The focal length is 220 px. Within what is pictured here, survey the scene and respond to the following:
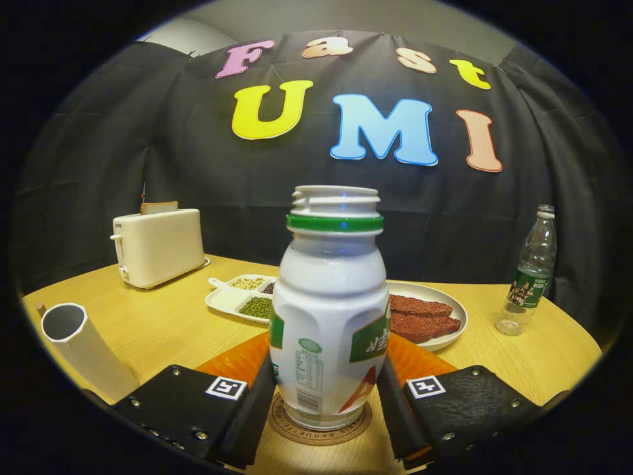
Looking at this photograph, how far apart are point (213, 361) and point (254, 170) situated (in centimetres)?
74.3

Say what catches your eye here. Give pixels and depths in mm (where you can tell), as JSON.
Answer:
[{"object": "open-necked bottle", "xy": [329, 310], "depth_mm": 72}, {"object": "round coaster", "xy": [320, 429]}, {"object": "white cup", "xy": [83, 346]}]

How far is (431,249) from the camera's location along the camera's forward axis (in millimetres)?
611

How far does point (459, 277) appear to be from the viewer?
1.959 ft

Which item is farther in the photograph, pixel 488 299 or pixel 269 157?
pixel 269 157

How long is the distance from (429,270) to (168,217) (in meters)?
0.74

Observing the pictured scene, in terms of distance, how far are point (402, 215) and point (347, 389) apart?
2.030ft

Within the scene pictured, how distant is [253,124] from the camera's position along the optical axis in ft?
2.32

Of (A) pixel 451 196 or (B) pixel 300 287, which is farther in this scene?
(A) pixel 451 196

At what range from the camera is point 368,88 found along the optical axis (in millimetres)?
573

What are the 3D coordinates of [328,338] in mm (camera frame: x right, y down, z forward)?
(4, 44, 73)

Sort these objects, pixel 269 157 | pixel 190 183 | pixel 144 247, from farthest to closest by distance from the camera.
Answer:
pixel 190 183 > pixel 269 157 > pixel 144 247

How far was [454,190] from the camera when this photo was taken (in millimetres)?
567

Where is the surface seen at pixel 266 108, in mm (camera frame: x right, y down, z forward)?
(-204, -578, 686)

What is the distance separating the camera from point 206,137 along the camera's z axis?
0.78 meters

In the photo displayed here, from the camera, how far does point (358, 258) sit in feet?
0.25

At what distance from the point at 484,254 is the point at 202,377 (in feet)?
2.59

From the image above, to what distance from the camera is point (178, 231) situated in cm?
41.5
